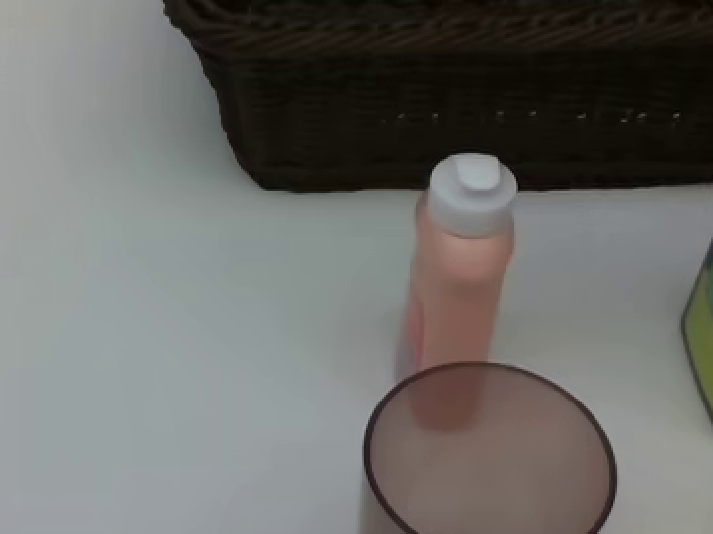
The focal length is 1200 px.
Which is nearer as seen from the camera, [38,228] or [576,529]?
[576,529]

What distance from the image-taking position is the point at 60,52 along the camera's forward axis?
2.066 ft

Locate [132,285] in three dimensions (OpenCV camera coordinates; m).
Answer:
(-0.097, 0.008, 0.520)

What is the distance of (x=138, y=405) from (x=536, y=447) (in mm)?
176

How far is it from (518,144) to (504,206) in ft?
0.497

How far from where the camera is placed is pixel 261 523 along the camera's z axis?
0.442 metres

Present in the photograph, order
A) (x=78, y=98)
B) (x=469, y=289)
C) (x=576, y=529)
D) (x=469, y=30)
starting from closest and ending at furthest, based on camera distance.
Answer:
(x=576, y=529) → (x=469, y=289) → (x=469, y=30) → (x=78, y=98)

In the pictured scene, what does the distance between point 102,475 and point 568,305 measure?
212mm

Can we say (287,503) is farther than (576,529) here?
Yes

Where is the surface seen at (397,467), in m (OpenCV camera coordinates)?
(0.013, 0.061, 0.370)

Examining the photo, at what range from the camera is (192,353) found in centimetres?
49.6

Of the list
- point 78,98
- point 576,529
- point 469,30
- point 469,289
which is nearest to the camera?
point 576,529

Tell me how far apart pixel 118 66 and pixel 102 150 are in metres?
0.066

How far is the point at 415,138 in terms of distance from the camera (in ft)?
1.761

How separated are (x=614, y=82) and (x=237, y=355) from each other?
0.191 meters

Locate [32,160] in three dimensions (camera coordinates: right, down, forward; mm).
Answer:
(-154, -51, 571)

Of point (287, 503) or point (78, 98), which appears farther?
point (78, 98)

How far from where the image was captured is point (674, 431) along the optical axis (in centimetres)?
48.5

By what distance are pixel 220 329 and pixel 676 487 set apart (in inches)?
7.51

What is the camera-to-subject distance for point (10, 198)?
0.552 meters

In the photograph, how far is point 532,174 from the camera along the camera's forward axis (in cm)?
56.5

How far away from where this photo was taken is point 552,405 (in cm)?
36.0

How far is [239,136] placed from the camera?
1.752ft
